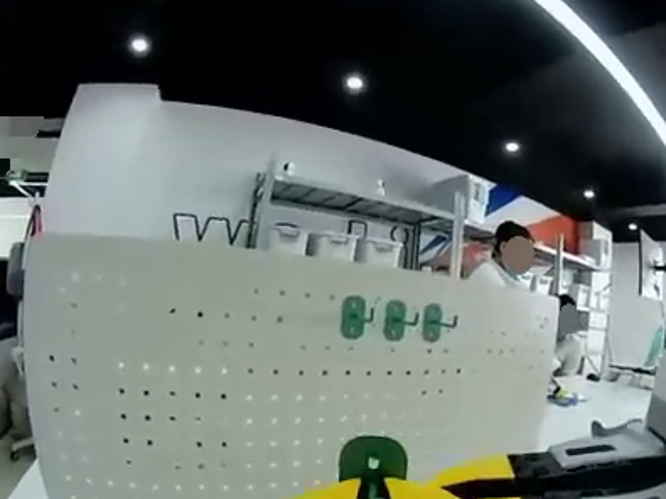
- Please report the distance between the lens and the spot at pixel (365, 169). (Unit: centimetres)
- 317.9 centimetres.
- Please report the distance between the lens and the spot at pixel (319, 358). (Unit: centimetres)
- 34.8 centimetres.
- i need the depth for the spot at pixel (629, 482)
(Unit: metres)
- 0.081 metres.
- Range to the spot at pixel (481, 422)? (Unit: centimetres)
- 41.9 centimetres.
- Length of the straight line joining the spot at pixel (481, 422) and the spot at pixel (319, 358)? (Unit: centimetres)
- 26.2 centimetres.
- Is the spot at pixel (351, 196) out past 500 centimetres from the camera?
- No.
